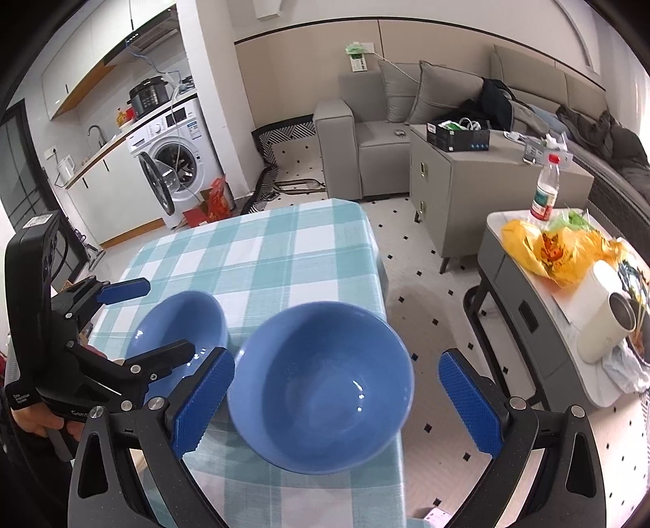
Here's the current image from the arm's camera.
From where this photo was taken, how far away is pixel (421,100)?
43.3 in.
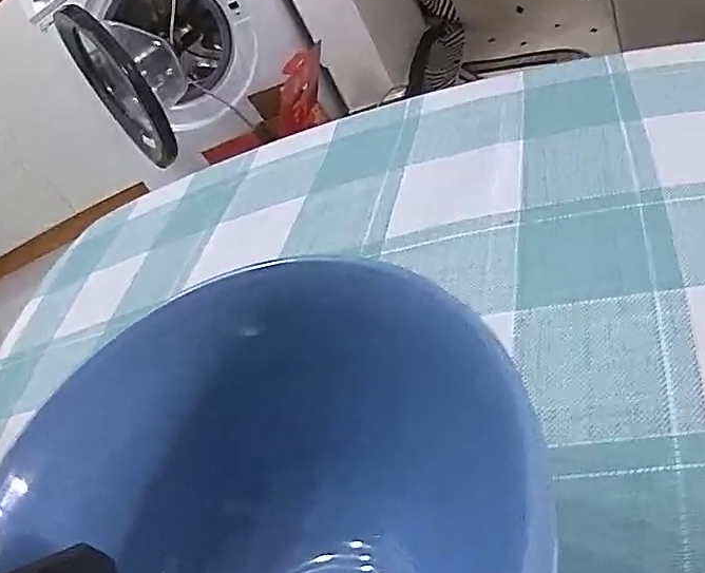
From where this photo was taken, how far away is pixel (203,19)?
56.5 in.
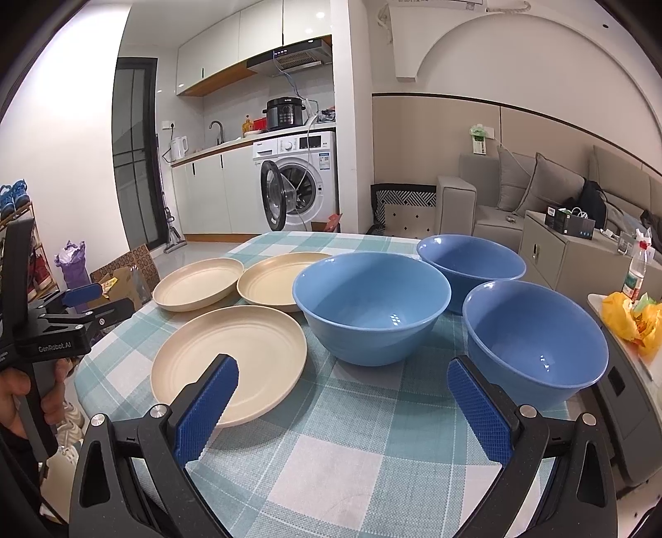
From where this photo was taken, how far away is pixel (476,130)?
56.5 in.
